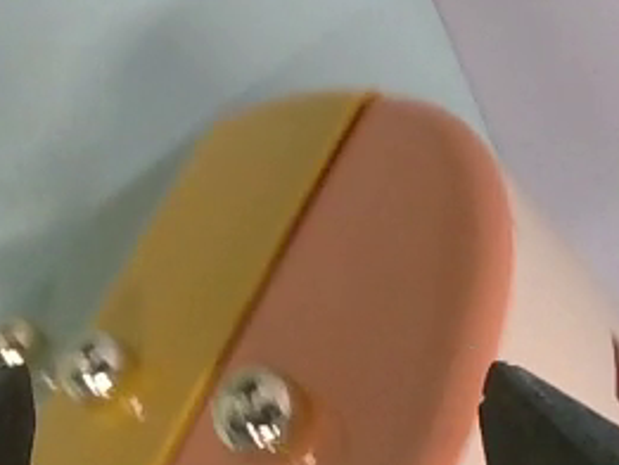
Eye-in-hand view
Do you think the point at column 179, row 440 or the point at column 50, row 138 is closer to the camera? the point at column 179, row 440
Find the distance between the point at column 183, row 380 and the camera. In centimetres, please. 24cm
Need the closer of the point at column 193, row 390 and the point at column 503, row 107 to the camera. the point at column 193, row 390
the point at column 439, row 300 or the point at column 371, row 176 nearer to camera the point at column 439, row 300
